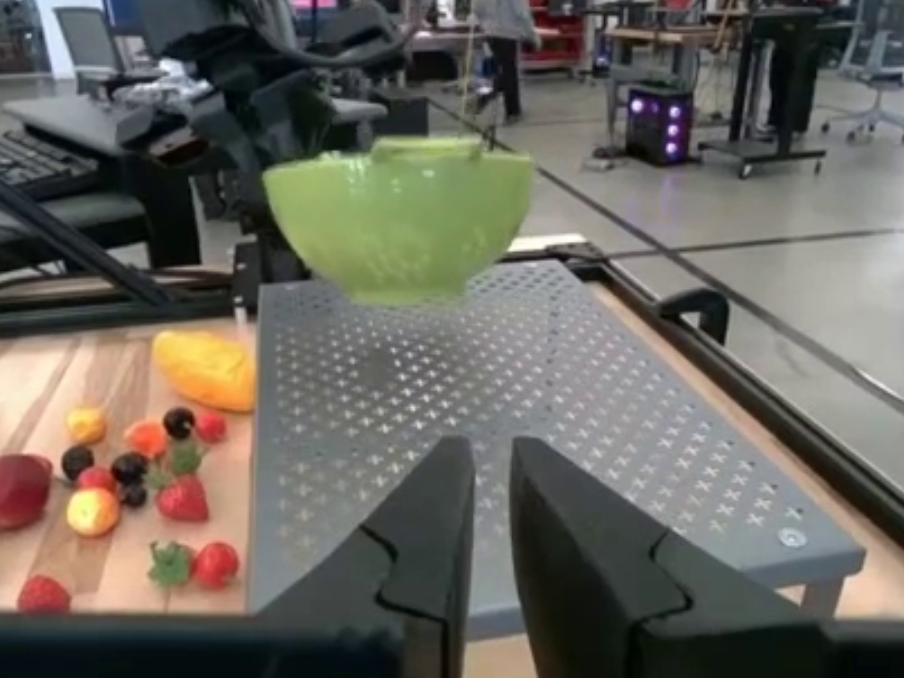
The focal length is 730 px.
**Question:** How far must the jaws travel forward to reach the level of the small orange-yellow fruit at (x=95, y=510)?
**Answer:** 30.9 centimeters

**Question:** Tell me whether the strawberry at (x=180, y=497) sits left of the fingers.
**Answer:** yes

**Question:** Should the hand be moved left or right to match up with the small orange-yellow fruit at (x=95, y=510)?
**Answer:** left

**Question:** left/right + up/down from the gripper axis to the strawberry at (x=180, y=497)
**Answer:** left: 17.3 centimeters, down: 21.0 centimeters

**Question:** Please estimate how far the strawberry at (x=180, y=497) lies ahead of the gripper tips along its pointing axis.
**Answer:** 32.0 centimeters

